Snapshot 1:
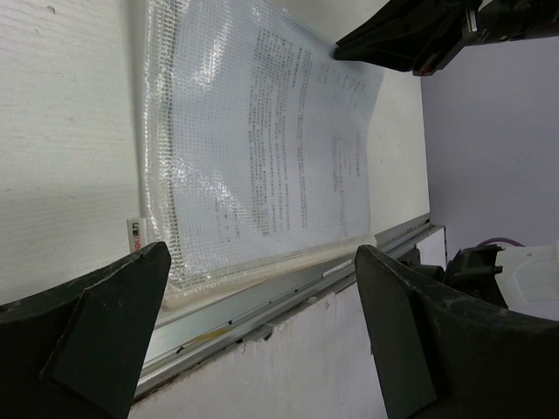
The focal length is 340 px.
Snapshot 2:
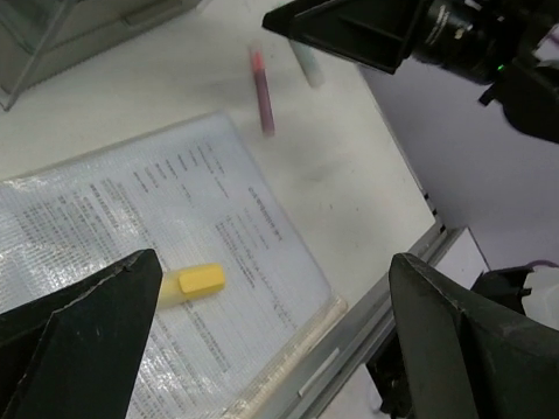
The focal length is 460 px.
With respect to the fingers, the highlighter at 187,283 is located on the left.
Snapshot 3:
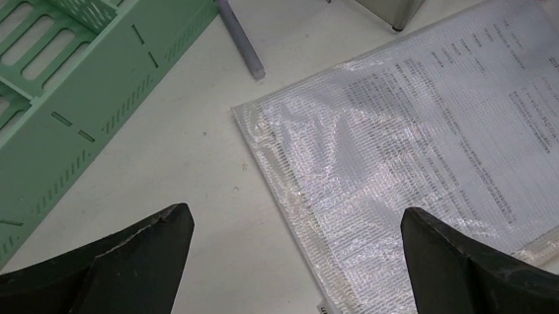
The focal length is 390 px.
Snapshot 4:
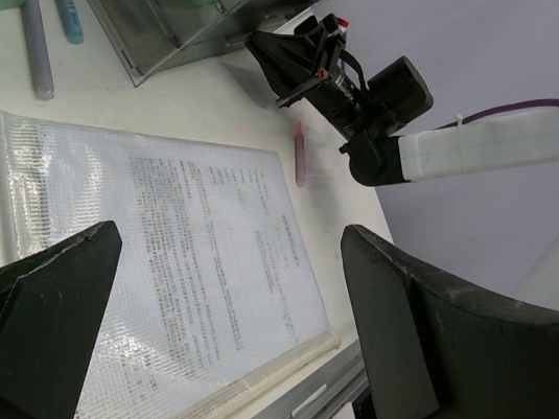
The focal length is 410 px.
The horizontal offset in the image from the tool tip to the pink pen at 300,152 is 81 millimeters right.
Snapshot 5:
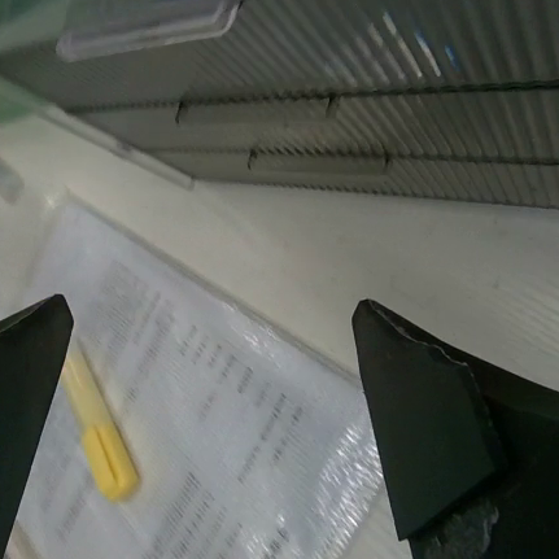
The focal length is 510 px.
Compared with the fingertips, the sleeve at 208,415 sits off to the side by 8 millimeters left.
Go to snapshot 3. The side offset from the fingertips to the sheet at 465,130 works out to 145 millimeters right.
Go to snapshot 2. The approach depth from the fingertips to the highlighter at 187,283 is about 92 millimeters.
